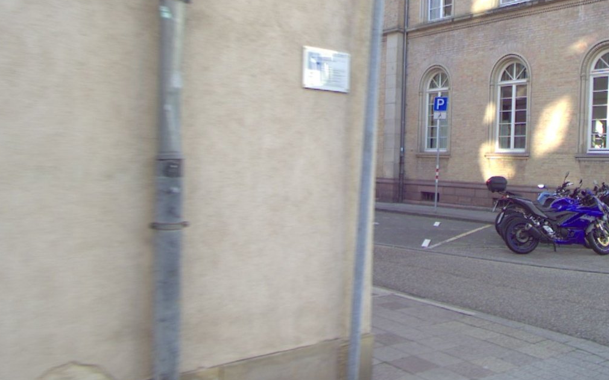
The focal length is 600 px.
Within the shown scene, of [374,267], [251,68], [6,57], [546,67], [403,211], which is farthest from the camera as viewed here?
[403,211]

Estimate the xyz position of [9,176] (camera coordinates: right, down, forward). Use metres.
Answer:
(-1.13, -0.05, 2.45)

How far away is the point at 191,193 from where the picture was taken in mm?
2863

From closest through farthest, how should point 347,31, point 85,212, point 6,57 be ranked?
point 6,57, point 85,212, point 347,31

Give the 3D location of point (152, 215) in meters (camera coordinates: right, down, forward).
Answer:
(-0.67, 0.11, 2.75)

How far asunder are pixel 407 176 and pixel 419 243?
9.39 metres

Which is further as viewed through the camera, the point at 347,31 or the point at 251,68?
the point at 347,31

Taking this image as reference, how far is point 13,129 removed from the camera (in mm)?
2461

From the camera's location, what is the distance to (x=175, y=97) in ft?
8.71

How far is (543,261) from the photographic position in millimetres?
9301

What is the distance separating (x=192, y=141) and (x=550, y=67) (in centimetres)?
1504

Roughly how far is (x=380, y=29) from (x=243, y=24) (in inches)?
34.8

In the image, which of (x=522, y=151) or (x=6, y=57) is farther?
(x=522, y=151)

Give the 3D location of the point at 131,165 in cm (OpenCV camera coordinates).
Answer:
(-75, -10, 271)

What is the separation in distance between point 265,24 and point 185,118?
0.63 metres

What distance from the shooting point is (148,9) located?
269 cm

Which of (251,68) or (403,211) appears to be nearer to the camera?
(251,68)

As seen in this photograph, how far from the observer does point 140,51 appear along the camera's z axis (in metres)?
2.71

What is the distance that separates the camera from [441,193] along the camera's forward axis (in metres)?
19.0

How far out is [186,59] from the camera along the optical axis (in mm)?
2821

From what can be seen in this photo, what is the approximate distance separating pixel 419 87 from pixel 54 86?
1823cm

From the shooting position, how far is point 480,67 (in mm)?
17656

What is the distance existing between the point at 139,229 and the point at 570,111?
14843mm
